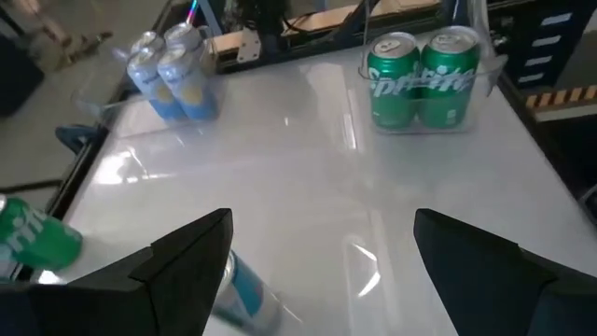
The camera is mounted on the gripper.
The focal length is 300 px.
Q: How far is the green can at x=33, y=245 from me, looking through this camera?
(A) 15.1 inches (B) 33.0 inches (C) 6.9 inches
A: (A)
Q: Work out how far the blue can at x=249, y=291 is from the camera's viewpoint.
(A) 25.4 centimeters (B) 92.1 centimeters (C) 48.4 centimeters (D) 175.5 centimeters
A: (A)
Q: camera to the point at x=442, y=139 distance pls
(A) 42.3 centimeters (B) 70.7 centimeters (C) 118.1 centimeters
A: (A)
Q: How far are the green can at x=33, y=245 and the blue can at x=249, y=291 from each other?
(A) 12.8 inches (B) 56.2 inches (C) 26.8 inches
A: (A)
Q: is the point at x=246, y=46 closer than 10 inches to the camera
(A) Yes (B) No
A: (B)
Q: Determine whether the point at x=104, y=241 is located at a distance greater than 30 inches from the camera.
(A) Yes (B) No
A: (B)
